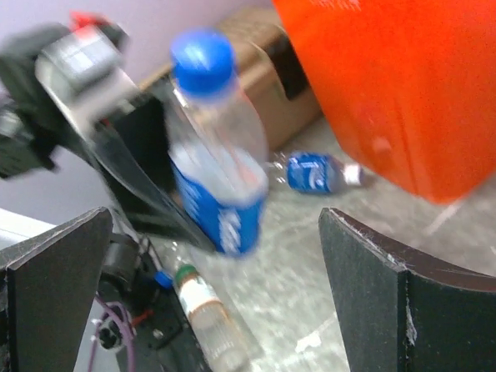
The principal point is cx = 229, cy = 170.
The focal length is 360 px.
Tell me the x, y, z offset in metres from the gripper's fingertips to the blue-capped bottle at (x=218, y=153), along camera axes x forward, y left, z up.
0.054, 0.000, 0.028
